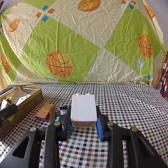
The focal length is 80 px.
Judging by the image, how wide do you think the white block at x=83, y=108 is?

0.031 m

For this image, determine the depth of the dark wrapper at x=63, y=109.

0.225 m

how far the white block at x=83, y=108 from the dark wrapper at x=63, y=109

0.146 m

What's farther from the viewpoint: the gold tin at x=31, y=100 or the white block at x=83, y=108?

The gold tin

